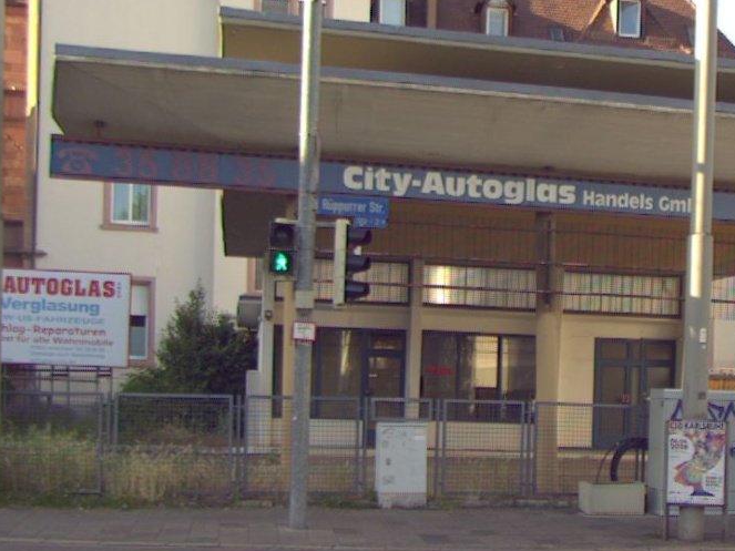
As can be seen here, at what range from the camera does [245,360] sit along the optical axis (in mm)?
24670

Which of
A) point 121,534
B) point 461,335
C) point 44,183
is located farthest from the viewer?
point 44,183

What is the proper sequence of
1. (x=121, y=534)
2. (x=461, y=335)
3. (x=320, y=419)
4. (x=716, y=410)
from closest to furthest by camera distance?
(x=121, y=534), (x=716, y=410), (x=320, y=419), (x=461, y=335)

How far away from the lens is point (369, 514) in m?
11.5

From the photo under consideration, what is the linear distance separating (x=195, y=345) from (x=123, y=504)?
14.7m

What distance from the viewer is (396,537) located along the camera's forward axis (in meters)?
10.1

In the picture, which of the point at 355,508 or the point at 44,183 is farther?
the point at 44,183

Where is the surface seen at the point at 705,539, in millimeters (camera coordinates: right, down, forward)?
(3431, 2552, 10618)

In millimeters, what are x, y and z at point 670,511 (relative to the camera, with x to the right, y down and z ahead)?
(3540, 2630, 12298)

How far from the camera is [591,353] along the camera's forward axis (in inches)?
1021

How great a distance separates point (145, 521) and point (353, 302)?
583 inches

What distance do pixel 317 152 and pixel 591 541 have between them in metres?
6.33

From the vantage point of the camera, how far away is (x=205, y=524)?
34.8ft

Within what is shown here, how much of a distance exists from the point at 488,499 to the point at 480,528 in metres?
1.78

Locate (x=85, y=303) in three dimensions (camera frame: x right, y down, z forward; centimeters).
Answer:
(-622, 64, 2512)

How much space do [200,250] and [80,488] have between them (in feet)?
66.2

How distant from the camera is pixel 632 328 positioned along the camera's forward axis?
85.7ft

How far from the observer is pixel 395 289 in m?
25.2

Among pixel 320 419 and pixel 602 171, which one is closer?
pixel 602 171

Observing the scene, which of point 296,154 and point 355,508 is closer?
point 355,508

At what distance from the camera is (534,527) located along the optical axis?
11.1 metres

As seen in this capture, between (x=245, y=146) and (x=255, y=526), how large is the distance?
515 centimetres

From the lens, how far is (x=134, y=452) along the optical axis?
1325 centimetres
